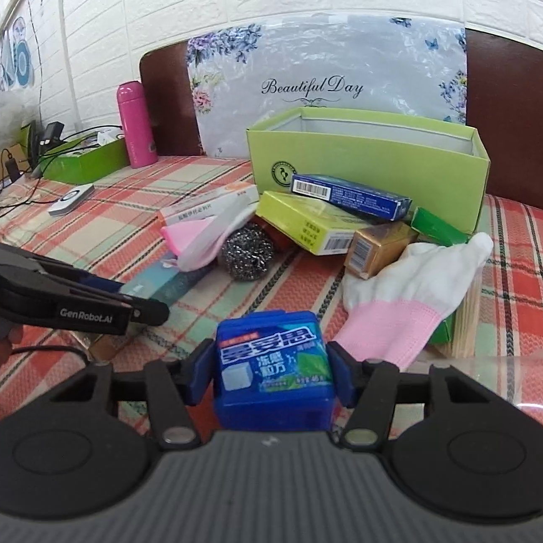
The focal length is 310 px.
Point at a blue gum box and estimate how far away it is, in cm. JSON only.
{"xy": [273, 359], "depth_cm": 11.8}
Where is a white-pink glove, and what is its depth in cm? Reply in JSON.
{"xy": [407, 293], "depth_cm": 18.2}
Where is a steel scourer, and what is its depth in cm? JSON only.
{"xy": [248, 251], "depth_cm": 24.1}
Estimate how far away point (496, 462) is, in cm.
3.9
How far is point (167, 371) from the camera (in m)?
0.087
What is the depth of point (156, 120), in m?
0.613
